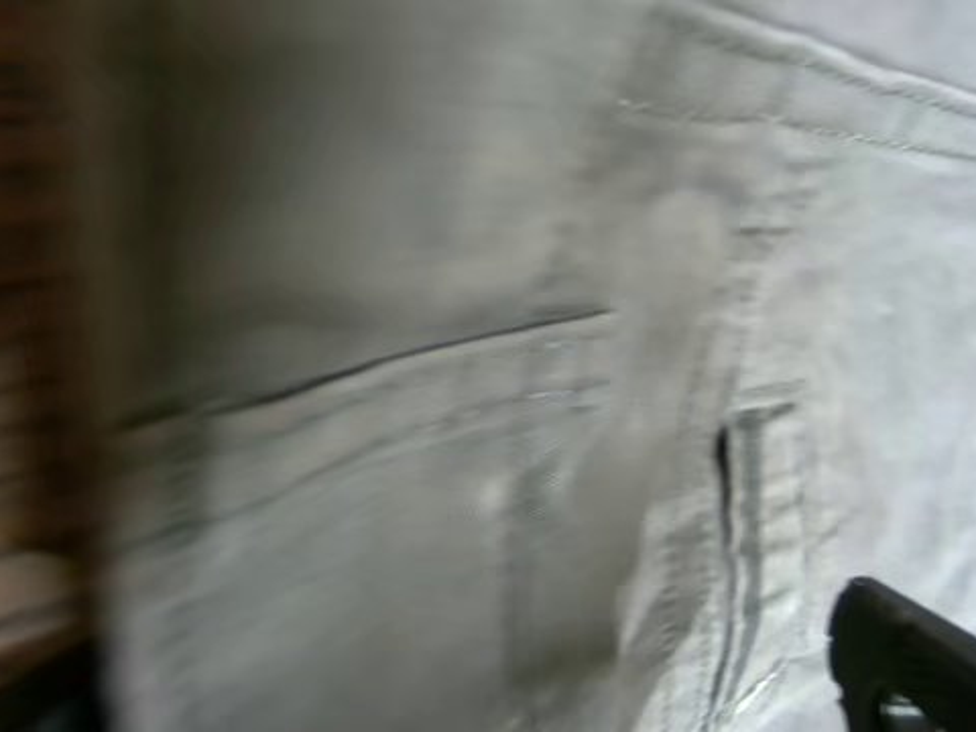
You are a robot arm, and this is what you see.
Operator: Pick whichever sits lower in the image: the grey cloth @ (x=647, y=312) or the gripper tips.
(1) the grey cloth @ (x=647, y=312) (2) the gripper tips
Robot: 2
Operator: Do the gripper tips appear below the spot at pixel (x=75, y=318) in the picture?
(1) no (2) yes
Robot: 2
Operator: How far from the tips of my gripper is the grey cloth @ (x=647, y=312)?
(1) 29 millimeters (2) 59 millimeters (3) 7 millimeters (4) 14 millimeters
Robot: 2
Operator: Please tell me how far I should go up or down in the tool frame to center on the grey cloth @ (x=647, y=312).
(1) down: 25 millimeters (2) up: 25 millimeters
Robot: 2
